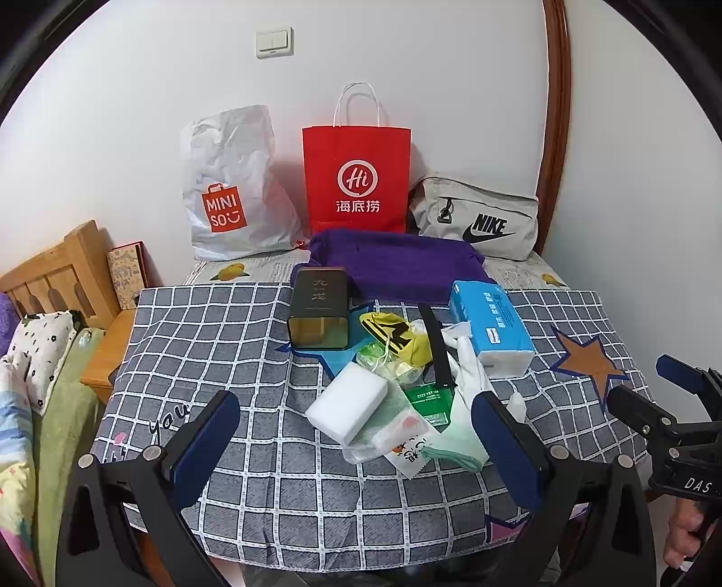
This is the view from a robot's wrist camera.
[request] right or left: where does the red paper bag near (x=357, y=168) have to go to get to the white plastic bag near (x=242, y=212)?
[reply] Left
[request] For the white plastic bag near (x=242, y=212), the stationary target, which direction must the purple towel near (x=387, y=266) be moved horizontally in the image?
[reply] Left
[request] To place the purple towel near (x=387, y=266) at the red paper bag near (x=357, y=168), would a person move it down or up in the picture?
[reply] Up
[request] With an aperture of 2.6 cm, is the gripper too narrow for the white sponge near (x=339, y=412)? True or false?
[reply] True
